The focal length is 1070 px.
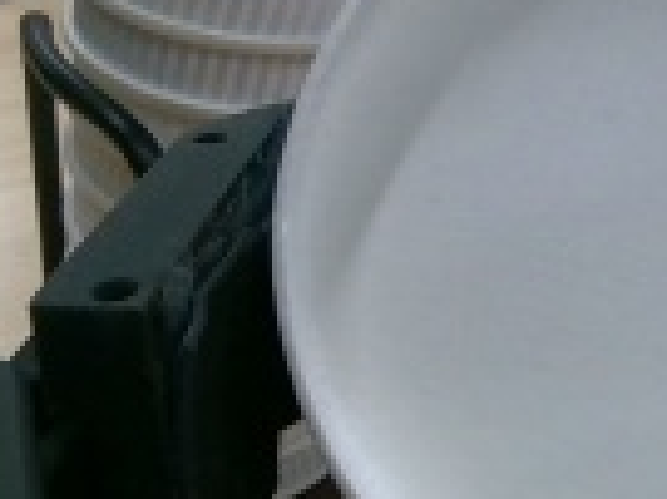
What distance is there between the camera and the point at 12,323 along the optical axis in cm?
35.0

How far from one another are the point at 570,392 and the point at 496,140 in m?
0.02

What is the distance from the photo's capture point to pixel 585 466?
0.264 ft

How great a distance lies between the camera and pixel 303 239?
0.267 feet

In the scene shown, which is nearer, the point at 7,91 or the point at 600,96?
the point at 600,96

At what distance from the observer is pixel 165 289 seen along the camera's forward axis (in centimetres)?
7.6

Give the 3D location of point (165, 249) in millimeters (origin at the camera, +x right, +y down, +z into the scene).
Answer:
(-11, 0, 79)

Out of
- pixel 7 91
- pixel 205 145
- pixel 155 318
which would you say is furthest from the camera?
pixel 7 91

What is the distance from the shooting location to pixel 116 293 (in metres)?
0.08

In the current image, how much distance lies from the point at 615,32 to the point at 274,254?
0.100 feet

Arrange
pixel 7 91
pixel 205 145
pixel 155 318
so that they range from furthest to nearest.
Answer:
pixel 7 91
pixel 205 145
pixel 155 318

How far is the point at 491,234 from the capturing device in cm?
8.2

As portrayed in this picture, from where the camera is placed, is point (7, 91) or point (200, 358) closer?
point (200, 358)

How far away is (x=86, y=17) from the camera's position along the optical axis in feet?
0.73

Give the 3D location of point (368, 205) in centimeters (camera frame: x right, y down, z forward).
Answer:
(0.3, -0.3, 8.3)

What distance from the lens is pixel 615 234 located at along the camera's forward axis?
80mm

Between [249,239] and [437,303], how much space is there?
0.01 m

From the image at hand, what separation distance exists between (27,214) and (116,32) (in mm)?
189

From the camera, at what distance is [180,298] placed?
76mm

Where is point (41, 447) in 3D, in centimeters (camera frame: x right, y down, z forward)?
(-1.8, 1.3, 7.5)

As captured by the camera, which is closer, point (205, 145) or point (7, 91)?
point (205, 145)

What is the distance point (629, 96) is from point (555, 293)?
1.6cm
